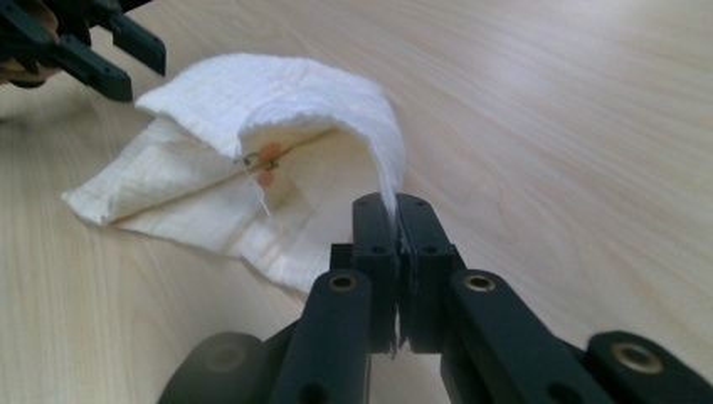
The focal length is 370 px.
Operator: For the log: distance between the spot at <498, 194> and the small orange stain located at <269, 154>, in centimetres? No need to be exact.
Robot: About 12 cm
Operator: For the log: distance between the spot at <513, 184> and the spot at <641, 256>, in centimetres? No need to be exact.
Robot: About 6 cm
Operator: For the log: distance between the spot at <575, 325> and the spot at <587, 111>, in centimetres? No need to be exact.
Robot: About 13 cm
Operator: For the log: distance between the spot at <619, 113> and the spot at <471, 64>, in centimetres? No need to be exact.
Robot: About 10 cm
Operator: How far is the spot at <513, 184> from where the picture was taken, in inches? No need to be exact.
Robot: About 7 in
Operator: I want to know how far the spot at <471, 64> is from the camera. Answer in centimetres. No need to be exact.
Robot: About 26 cm
